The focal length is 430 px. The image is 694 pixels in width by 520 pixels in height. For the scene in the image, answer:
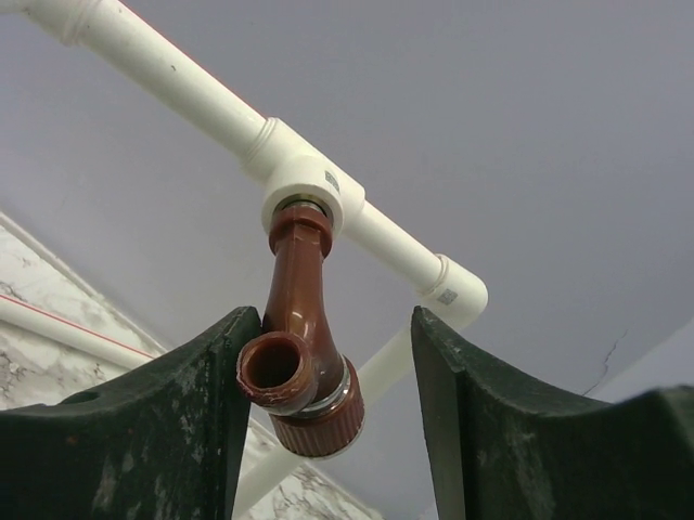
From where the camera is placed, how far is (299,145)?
206mm

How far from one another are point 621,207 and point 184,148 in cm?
51.4

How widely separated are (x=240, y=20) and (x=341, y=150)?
17.2 cm

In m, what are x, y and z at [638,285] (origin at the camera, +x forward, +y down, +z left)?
(0.497, 0.027, -0.340)

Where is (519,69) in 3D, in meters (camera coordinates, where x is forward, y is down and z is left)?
(0.436, -0.200, -0.176)

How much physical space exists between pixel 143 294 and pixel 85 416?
0.582 metres

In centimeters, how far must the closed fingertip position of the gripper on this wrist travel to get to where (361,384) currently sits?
17.2

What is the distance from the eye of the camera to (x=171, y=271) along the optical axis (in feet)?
1.864

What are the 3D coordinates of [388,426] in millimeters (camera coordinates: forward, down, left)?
(608, 234, -55)

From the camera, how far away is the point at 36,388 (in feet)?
1.411

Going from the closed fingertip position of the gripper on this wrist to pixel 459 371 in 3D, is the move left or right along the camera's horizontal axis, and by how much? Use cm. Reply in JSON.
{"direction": "right", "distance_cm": 2.8}

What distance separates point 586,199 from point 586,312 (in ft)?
0.463

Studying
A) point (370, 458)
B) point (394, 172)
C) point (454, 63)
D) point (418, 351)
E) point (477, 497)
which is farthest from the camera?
point (370, 458)

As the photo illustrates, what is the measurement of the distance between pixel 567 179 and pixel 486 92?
13.3 cm

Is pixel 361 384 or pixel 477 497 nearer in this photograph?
pixel 477 497

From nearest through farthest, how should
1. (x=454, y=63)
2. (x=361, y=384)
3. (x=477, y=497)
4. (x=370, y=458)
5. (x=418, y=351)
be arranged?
(x=477, y=497)
(x=418, y=351)
(x=361, y=384)
(x=454, y=63)
(x=370, y=458)

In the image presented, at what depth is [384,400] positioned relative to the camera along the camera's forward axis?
0.596 m

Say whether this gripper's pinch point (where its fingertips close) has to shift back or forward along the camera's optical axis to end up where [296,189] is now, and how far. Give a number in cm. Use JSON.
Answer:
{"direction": "forward", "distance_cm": 3.4}

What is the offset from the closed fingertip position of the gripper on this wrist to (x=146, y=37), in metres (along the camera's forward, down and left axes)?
(0.025, -0.113, 0.078)

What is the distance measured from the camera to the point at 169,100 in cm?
18.4

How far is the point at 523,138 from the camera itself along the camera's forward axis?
1.507ft

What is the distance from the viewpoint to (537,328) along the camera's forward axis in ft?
1.749

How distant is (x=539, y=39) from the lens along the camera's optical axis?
42.5 centimetres

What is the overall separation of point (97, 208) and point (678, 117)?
26.99 inches

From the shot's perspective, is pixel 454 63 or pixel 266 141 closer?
pixel 266 141

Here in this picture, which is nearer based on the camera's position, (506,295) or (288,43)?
(288,43)

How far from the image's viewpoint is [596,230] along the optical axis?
0.483 m
